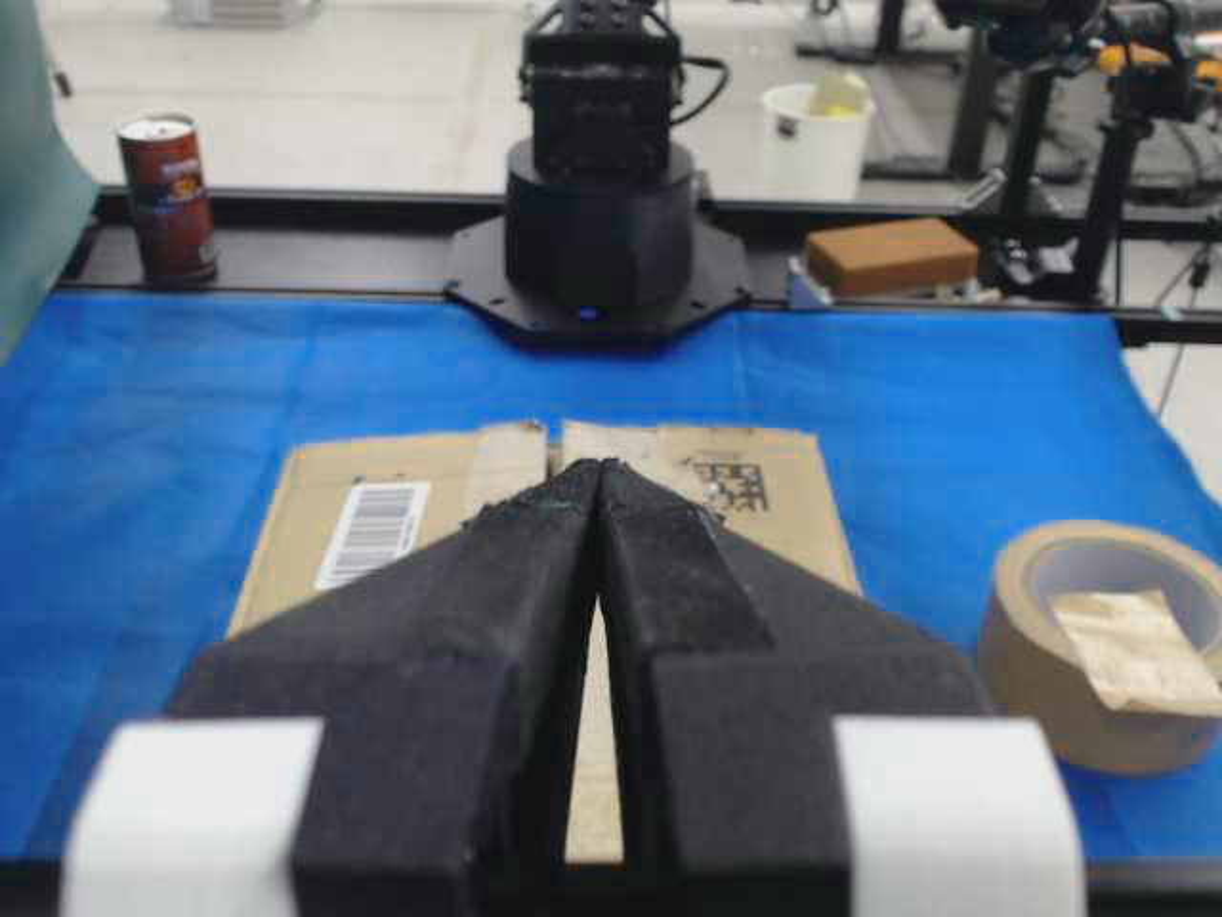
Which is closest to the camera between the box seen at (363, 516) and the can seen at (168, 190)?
box
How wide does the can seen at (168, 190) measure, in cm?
5.4
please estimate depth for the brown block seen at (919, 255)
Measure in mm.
852
